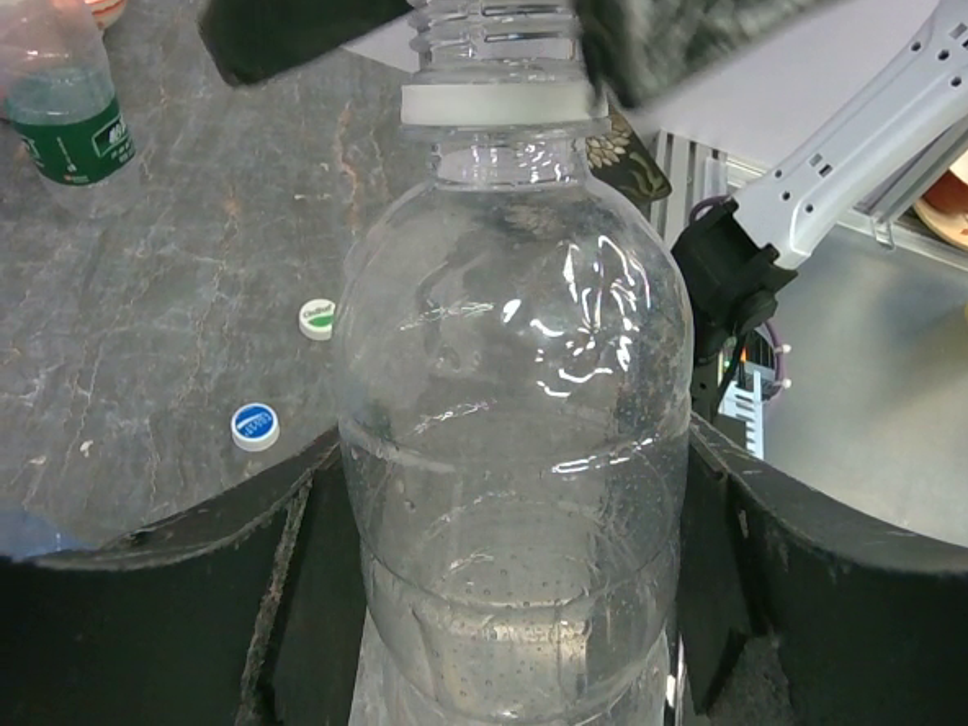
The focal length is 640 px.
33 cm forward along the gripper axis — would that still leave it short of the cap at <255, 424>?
nope
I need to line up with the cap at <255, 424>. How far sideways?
18.7 cm left
